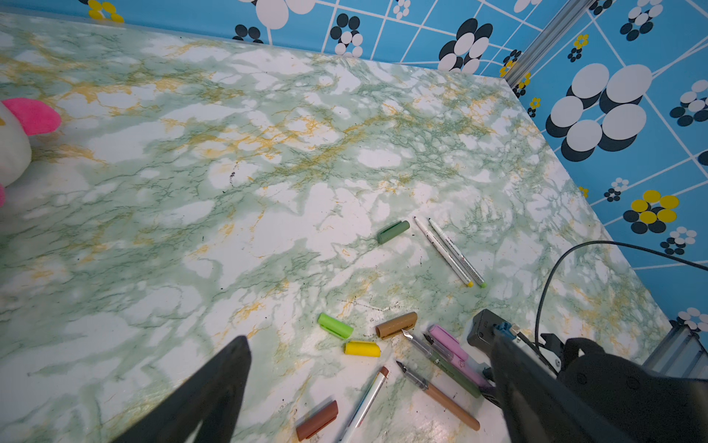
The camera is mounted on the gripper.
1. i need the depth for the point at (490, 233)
I'd estimate 0.452 meters.
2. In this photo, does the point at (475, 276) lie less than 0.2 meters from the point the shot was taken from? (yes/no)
No.
